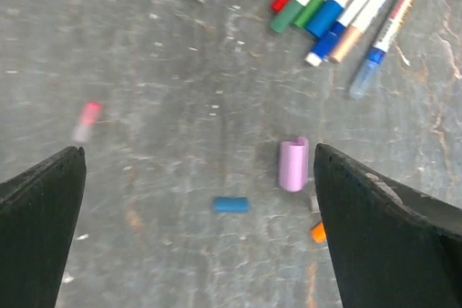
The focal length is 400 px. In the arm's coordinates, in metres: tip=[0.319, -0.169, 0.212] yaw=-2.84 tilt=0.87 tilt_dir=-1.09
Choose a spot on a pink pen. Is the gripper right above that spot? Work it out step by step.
Pink pen: at (90, 114)
Going straight down, the gripper lands at: (249, 116)
Offset right in the image ≈ -0.149 m
Offset up in the image ≈ 0.002 m
Image right, in the arm's axes = (cos(yaw), sin(yaw)) = (cos(-2.84), sin(-2.84)) = (-0.955, -0.297)
Image up, in the arm's axes = (-sin(yaw), cos(yaw)) = (0.297, -0.955)
Move = offset right × image right + offset up × image up = -0.149 × (-0.955, -0.297) + 0.002 × (0.297, -0.955) = (0.143, 0.042) m
New position = tip + move = (0.319, -0.169) + (0.143, 0.042) = (0.462, -0.127) m
Length of the move = √(0.143² + 0.042²) = 0.149 m
Lined up (within 0.02 m)? 0.149 ≥ 0.02, so no
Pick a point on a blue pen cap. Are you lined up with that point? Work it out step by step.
Blue pen cap: at (326, 15)
Going straight down, the gripper lands at: (249, 116)
Offset right in the image ≈ 0.065 m
Offset up in the image ≈ 0.084 m
Image right, in the arm's axes = (cos(yaw), sin(yaw)) = (cos(-2.84), sin(-2.84)) = (-0.955, -0.297)
Image up, in the arm's axes = (-sin(yaw), cos(yaw)) = (0.297, -0.955)
Move = offset right × image right + offset up × image up = 0.065 × (-0.955, -0.297) + 0.084 × (0.297, -0.955) = (-0.037, -0.100) m
New position = tip + move = (0.319, -0.169) + (-0.037, -0.100) = (0.282, -0.269) m
Length of the move = √((-0.037)² + (-0.100)²) = 0.107 m
Lined up (within 0.02 m)? 0.107 ≥ 0.02, so no
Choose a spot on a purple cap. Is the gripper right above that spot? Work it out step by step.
Purple cap: at (294, 148)
Going straight down, the gripper lands at: (249, 116)
Offset right in the image ≈ 0.038 m
Offset up in the image ≈ -0.025 m
Image right, in the arm's axes = (cos(yaw), sin(yaw)) = (cos(-2.84), sin(-2.84)) = (-0.955, -0.297)
Image up, in the arm's axes = (-sin(yaw), cos(yaw)) = (0.297, -0.955)
Move = offset right × image right + offset up × image up = 0.038 × (-0.955, -0.297) + (-0.025) × (0.297, -0.955) = (-0.044, 0.013) m
New position = tip + move = (0.319, -0.169) + (-0.044, 0.013) = (0.275, -0.156) m
Length of the move = √((-0.044)² + 0.013²) = 0.046 m
Lined up (within 0.02 m)? 0.046 ≥ 0.02, so no
